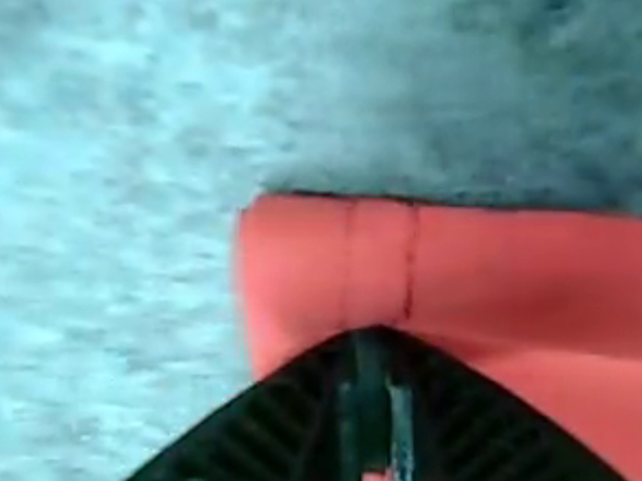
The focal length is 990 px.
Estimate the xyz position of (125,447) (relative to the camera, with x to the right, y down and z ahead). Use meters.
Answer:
(-0.029, 0.031, 0.154)

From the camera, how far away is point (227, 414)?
0.11 meters

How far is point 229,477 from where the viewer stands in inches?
4.07

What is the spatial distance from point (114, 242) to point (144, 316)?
0.042 ft

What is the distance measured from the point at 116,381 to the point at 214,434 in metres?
0.04

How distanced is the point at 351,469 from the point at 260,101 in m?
0.05

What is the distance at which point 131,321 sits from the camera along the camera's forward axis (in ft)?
0.46

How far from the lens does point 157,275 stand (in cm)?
13.4

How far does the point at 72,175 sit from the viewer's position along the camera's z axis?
12.4 cm

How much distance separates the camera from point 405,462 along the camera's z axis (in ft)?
0.41

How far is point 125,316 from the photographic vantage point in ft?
0.45

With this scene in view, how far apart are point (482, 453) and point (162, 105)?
0.05 metres

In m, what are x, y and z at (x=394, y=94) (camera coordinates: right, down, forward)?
(0.009, -0.017, 0.117)

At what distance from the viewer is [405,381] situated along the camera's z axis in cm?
12.2

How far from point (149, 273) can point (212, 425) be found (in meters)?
0.03

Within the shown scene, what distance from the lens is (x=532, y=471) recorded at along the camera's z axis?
101 mm

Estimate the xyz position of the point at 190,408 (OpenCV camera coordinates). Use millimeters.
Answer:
(-19, 24, 149)
